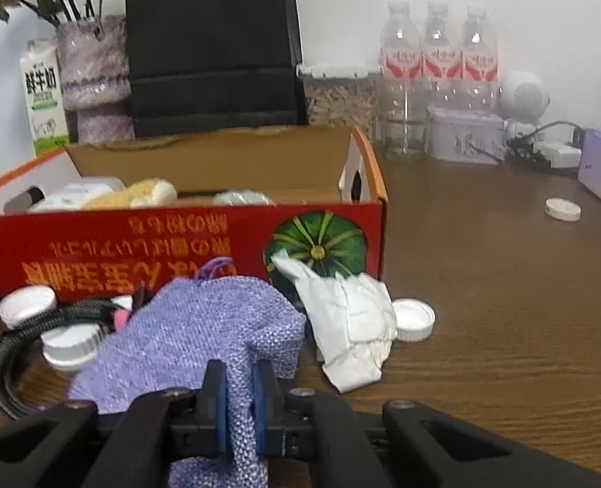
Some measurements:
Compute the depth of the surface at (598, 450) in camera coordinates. It's about 16.9 cm away.
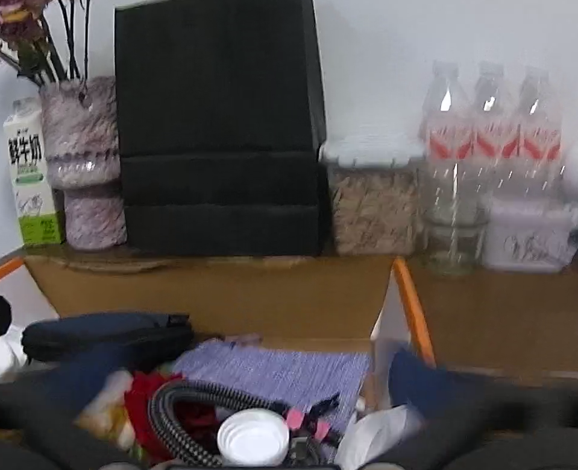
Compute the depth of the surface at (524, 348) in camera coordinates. It's about 31.6 cm away.
